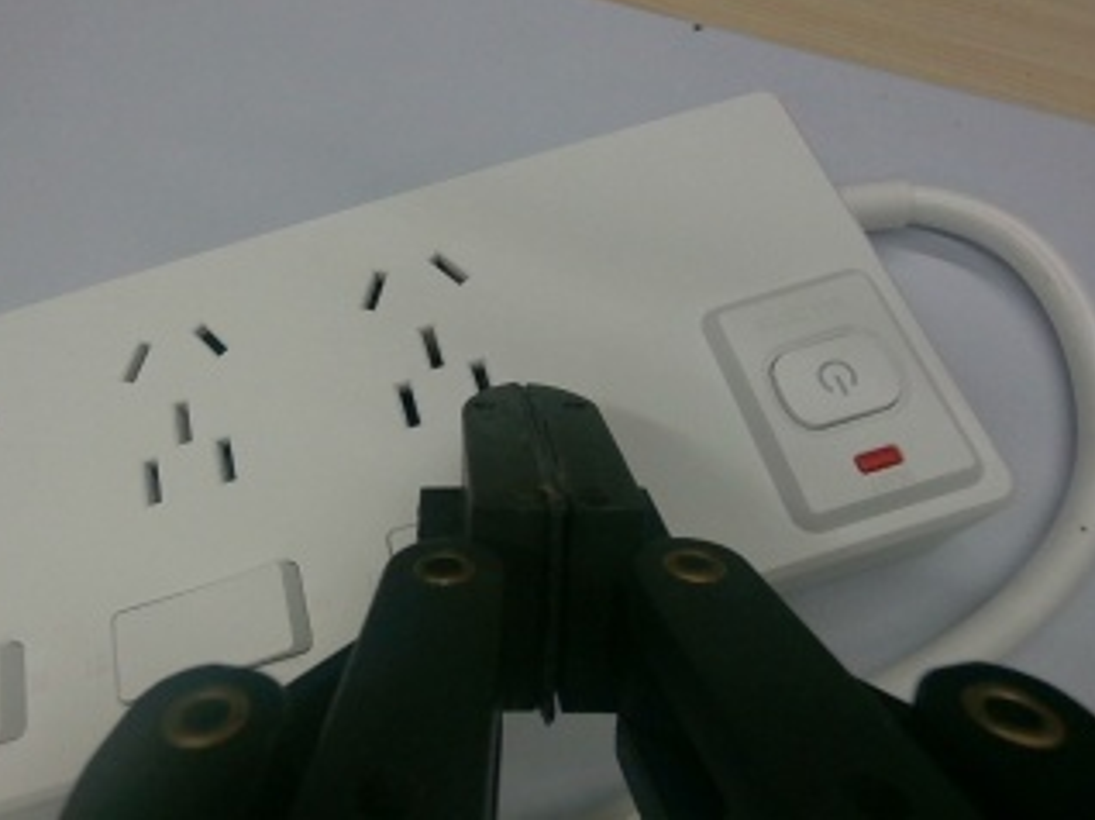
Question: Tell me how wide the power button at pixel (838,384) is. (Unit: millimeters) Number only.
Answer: 13

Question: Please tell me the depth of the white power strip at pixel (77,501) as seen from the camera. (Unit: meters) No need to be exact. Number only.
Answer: 0.12

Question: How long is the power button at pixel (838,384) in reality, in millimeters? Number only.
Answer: 19

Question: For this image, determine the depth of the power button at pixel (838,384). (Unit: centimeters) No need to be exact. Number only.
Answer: 11

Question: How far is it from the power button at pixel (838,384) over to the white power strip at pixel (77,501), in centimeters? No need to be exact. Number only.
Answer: 12

